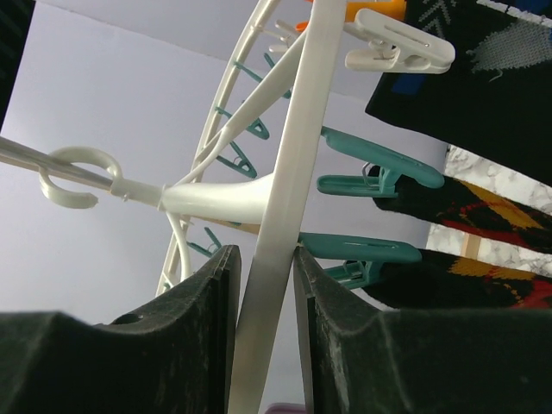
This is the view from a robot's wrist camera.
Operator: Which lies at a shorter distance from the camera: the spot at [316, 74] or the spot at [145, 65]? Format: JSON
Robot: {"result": "spot at [316, 74]"}
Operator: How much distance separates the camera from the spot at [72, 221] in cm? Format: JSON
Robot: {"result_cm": 69.5}
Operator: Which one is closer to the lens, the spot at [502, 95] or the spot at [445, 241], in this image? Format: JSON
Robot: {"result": "spot at [502, 95]"}
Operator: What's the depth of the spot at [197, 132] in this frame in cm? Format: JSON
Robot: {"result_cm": 72.9}
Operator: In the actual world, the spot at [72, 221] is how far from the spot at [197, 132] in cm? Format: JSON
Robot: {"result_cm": 31.7}
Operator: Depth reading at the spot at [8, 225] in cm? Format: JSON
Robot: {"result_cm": 68.2}
